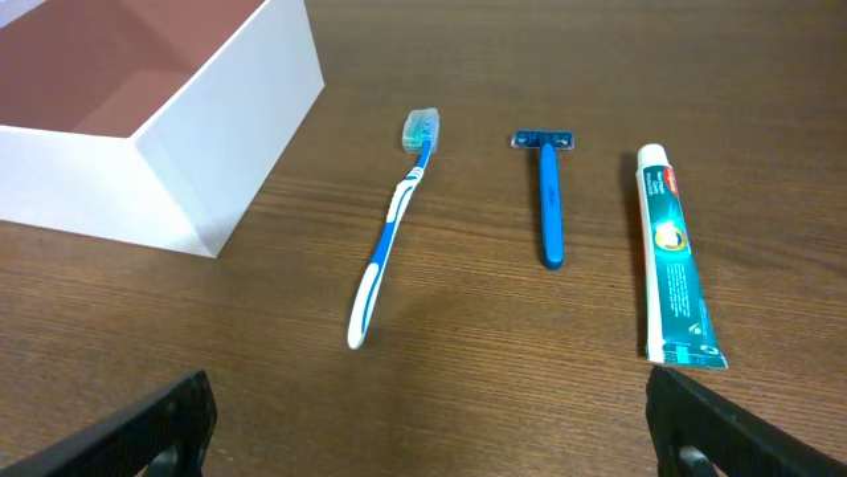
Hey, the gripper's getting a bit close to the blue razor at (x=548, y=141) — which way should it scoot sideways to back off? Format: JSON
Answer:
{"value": "left"}
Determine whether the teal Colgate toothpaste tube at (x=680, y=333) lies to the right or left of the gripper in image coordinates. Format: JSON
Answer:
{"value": "right"}
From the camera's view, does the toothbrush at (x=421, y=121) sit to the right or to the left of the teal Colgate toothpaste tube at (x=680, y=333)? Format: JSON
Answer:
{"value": "left"}
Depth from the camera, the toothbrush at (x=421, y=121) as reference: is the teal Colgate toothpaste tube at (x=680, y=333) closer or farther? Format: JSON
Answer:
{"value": "closer"}
